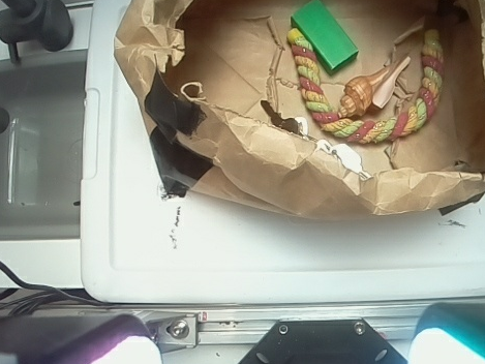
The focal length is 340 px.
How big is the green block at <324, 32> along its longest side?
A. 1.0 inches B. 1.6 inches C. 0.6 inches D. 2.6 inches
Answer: D
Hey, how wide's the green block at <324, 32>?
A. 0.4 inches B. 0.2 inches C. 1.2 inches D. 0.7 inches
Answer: C
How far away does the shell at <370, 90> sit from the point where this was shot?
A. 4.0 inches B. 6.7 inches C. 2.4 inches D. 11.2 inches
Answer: D
